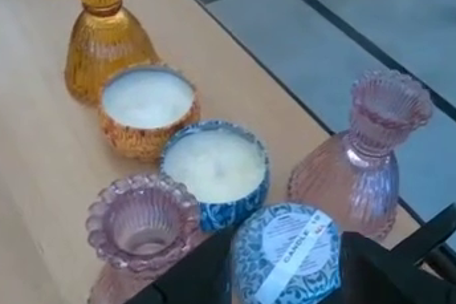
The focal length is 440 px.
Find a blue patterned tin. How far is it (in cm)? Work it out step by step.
Pixel: (286, 240)
Edge pixels: (238, 295), (333, 221)
Apparent size = sqrt((333 - 238)^2 + (295 - 221)^2) = 120 px
True size ≈ 5.9 cm
Depth = focal length * true size / apparent size = 440 * 5.9 / 120 = 21.6 cm
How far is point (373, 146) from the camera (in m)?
0.224
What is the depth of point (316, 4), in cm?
224.1
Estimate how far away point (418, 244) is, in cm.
23.8
